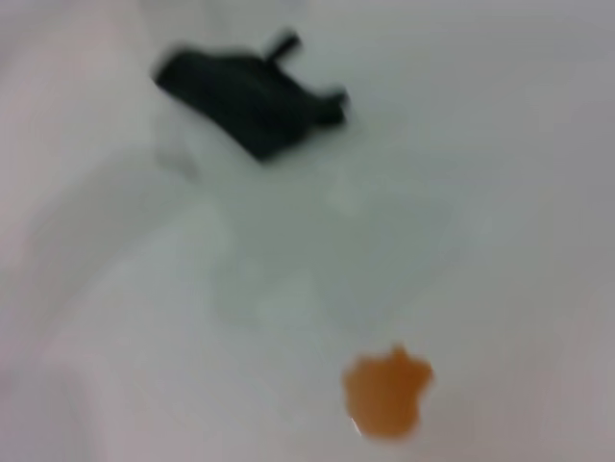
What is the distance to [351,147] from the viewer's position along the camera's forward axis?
1.403 feet

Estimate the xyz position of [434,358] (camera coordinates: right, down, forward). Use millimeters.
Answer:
(70, 73, 339)

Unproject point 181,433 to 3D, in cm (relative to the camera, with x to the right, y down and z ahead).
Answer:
(-7.5, 11.3, 33.0)

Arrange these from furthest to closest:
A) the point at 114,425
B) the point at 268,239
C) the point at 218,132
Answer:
the point at 218,132 > the point at 268,239 > the point at 114,425

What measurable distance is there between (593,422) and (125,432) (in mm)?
258

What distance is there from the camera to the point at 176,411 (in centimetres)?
33.7

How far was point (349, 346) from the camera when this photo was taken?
347mm

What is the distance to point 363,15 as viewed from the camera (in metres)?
0.506

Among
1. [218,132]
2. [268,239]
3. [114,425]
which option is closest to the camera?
[114,425]

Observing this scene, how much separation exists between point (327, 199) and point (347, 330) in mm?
98

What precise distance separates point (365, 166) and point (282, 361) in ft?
0.503

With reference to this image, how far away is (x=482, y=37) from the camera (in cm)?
47.8

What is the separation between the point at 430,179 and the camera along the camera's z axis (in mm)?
406

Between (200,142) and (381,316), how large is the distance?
7.69 inches

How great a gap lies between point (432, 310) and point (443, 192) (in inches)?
3.51

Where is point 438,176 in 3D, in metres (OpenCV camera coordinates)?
(0.087, -0.039, 0.407)

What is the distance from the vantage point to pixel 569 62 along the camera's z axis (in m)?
0.454

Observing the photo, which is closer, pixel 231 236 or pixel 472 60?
pixel 231 236

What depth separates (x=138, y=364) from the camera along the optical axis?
0.353m

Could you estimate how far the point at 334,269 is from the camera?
37.5 cm

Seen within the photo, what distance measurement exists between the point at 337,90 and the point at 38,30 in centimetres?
28.7

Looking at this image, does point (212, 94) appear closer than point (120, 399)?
No
